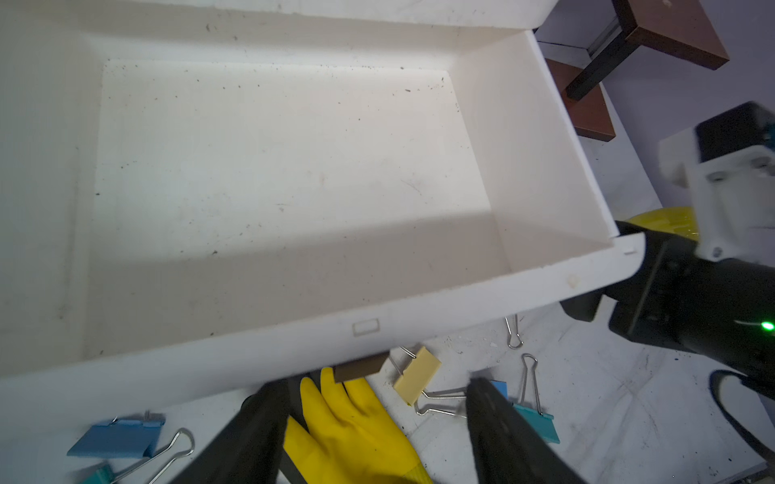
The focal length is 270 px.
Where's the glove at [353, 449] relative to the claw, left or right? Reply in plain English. To center on the glove at [353, 449], the arm must translate left.
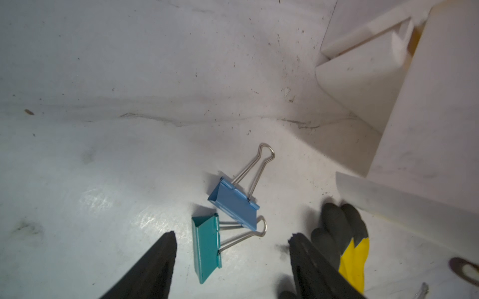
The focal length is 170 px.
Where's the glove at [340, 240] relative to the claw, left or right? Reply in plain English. To center on the glove at [340, 240], the arm must translate right.
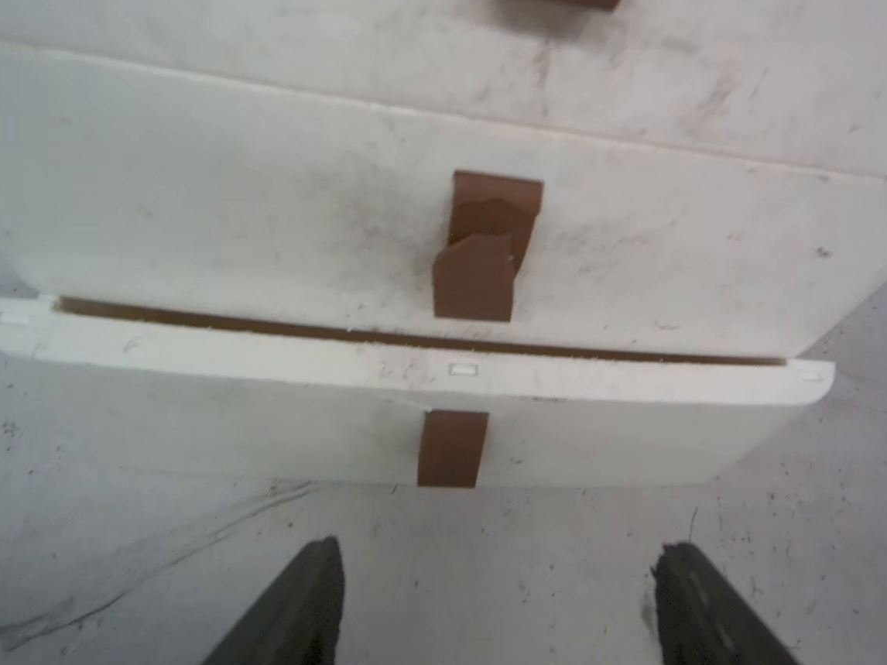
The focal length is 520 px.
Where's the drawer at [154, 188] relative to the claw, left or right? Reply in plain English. To center on the drawer at [154, 188], the arm must translate left.
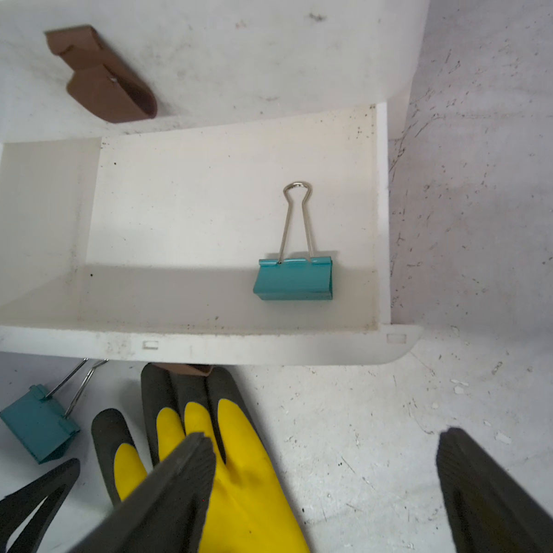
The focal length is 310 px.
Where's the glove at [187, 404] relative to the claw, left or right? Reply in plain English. To center on the glove at [187, 404], the arm must translate left.
